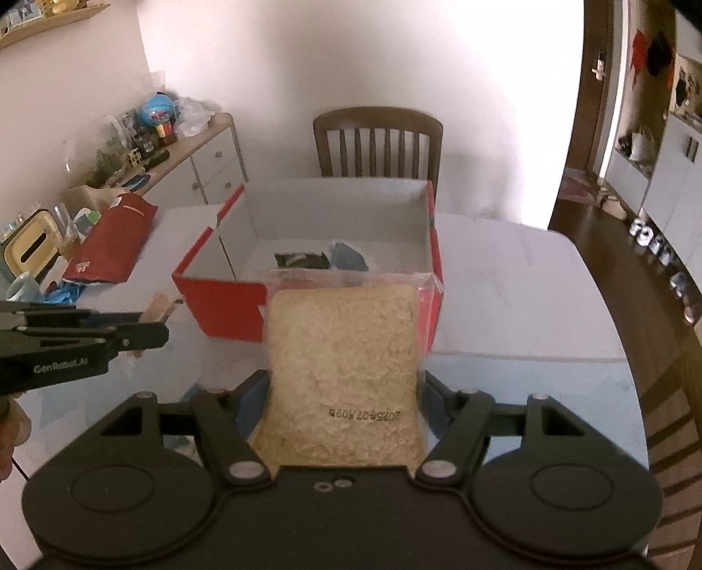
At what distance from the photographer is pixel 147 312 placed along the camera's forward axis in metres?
0.209

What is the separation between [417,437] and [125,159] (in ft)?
3.901

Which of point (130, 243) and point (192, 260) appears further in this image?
point (130, 243)

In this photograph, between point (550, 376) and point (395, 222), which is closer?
point (550, 376)

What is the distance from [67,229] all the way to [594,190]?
10.267 feet

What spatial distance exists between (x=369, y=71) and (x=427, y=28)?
0.831 ft

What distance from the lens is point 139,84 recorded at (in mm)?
897

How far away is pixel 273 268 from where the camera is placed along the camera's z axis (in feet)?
1.548

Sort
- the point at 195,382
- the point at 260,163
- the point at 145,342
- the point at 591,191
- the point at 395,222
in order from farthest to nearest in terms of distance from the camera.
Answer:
the point at 591,191, the point at 260,163, the point at 395,222, the point at 195,382, the point at 145,342

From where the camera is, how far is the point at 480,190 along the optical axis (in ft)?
3.757

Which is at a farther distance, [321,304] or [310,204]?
[310,204]

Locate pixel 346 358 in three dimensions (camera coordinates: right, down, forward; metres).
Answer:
(0.001, 0.025, 0.136)

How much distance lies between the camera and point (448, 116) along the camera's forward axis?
0.960 meters

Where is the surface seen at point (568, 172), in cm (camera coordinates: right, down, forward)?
(193.7, -109.6, 217.3)

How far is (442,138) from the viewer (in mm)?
1028

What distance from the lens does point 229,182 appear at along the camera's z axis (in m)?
1.149

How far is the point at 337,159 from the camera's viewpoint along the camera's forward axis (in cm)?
115.0

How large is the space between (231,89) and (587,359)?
1.323 m

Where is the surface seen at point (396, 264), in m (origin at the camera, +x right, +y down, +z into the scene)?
(0.074, -0.049, 0.458)

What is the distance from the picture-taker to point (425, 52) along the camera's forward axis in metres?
0.806

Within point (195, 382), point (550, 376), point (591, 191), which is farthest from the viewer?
point (591, 191)

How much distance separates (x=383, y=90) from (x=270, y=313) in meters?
1.075

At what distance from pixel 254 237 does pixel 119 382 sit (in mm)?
309
